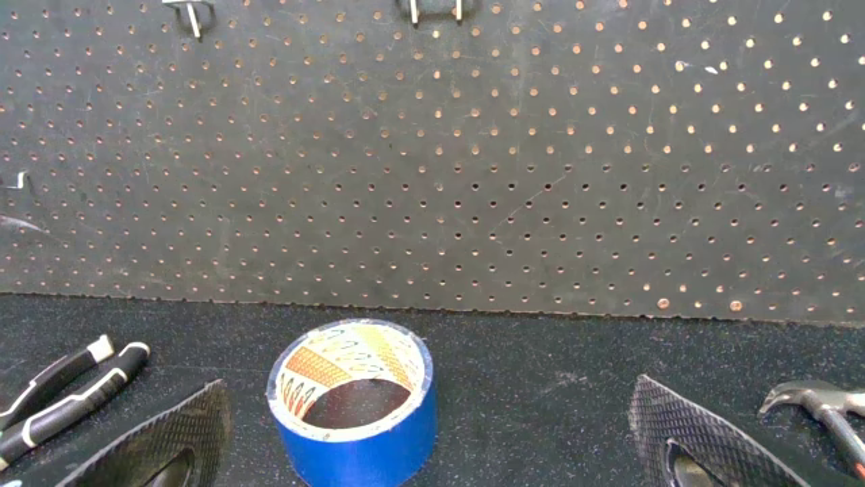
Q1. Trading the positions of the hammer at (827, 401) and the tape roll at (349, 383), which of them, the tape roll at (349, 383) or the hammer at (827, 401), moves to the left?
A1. The hammer

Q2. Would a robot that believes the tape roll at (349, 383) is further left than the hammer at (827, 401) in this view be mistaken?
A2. No

